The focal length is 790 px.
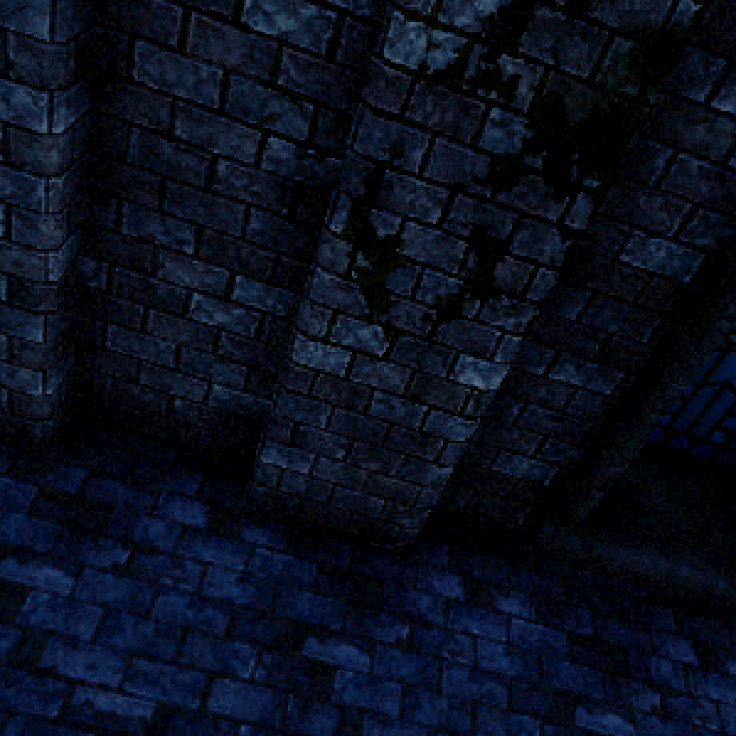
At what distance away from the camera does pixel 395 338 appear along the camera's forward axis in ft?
11.7

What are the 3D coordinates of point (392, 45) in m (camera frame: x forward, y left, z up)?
(2.75, -0.10, 1.12)

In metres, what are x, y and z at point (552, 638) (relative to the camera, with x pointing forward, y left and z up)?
(4.42, -1.07, -1.55)

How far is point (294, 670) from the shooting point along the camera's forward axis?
3.90 metres

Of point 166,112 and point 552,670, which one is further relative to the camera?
point 552,670

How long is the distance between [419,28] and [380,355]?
146 centimetres

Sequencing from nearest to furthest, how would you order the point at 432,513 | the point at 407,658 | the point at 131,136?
the point at 131,136, the point at 407,658, the point at 432,513

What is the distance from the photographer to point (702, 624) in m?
4.79

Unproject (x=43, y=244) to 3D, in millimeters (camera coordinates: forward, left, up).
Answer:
(3547, 1385, 532)

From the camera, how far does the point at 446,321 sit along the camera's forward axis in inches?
136

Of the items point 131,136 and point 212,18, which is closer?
point 212,18

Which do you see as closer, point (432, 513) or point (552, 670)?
point (552, 670)

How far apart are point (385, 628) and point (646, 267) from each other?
7.53 ft

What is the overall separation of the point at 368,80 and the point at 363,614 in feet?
8.92

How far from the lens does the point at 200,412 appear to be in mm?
4478

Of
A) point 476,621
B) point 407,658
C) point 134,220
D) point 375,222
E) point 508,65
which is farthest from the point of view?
point 476,621

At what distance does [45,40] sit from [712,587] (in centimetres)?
419

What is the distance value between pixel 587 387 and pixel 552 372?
20 centimetres

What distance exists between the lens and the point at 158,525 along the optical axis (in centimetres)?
429

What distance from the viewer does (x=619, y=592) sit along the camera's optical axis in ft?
15.7

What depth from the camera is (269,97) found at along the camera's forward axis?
325cm

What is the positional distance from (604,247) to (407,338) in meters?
0.97

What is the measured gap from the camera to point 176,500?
4.43m
